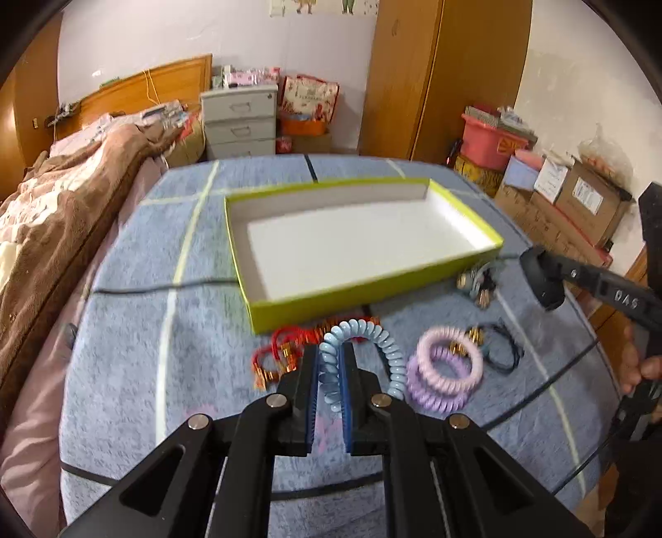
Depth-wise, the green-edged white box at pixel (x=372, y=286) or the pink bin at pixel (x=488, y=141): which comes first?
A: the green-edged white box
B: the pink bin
A
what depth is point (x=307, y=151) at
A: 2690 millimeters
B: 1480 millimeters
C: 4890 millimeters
B
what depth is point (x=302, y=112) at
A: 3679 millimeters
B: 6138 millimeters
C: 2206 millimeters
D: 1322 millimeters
D
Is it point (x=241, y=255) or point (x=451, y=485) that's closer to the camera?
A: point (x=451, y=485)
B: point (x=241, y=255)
A
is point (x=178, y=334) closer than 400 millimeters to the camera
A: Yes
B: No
A
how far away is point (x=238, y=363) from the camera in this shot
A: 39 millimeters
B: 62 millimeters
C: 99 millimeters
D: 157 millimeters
D
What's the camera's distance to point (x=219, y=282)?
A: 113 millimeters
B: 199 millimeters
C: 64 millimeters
B
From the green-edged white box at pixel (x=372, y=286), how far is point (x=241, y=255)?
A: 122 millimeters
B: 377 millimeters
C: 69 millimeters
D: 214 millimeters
A
